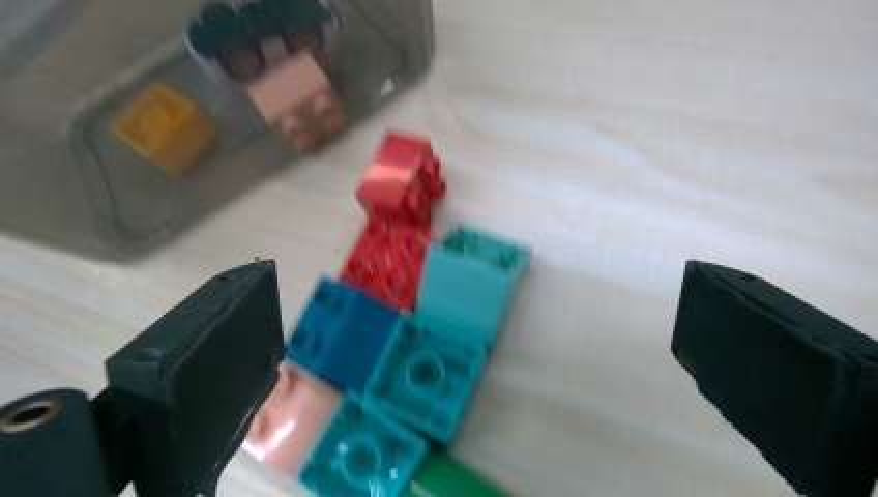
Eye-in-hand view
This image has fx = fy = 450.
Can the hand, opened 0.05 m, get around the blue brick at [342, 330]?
yes
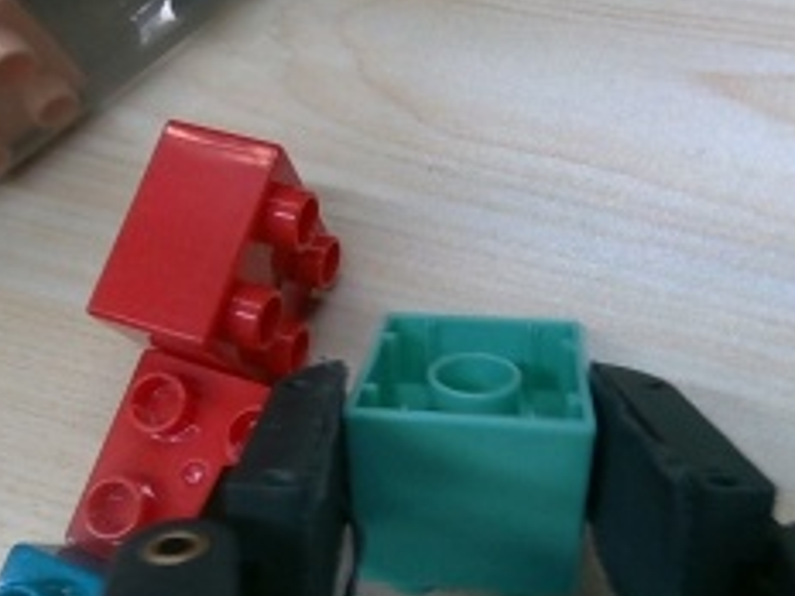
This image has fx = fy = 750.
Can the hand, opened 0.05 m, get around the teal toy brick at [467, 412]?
yes
